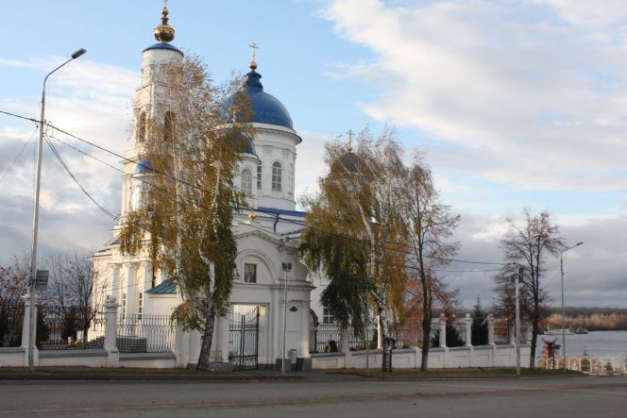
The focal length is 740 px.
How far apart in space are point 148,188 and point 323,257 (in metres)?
9.10

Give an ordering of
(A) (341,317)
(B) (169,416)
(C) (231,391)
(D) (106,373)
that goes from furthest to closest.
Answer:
(A) (341,317) → (D) (106,373) → (C) (231,391) → (B) (169,416)

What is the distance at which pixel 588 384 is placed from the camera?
98.3 ft

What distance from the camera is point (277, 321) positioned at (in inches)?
1256

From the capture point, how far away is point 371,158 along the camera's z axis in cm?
3519

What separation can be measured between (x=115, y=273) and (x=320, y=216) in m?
16.6

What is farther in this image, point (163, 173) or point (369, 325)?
point (369, 325)

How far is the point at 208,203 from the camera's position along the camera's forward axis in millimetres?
28048

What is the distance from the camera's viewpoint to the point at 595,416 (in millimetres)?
16274

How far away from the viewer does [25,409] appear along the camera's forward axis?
42.8ft

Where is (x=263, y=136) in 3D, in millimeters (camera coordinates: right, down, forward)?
(-3258, -4780, 48466)

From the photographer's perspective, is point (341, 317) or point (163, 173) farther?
point (341, 317)

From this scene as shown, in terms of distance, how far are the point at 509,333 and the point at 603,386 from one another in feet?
62.1

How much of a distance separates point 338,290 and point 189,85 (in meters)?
11.6

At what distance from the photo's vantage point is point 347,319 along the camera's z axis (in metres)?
33.7

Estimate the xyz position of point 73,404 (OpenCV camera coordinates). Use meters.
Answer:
(-4.60, 3.75, 14.12)

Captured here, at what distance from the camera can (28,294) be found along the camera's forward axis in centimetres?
2398

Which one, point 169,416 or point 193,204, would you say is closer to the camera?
point 169,416

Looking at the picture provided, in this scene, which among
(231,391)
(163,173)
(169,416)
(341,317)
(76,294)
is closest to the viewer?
(169,416)

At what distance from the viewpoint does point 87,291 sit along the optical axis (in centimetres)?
5383

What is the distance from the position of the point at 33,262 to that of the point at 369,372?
52.0 feet

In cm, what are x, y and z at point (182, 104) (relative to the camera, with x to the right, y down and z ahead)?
(-507, -406, 2858)

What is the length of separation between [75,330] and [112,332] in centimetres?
2083
